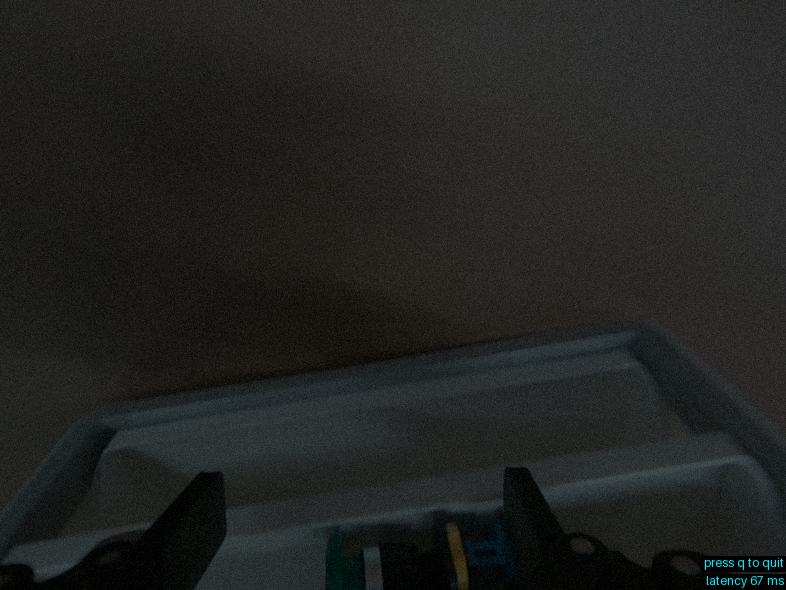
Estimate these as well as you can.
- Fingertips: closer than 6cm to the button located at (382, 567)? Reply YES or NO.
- YES.
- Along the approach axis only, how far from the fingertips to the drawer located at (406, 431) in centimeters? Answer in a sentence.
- The drawer located at (406, 431) lies ahead of the gripper tips, along the gripper axis, by 5.6cm.
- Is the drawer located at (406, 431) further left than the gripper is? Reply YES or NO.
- NO.
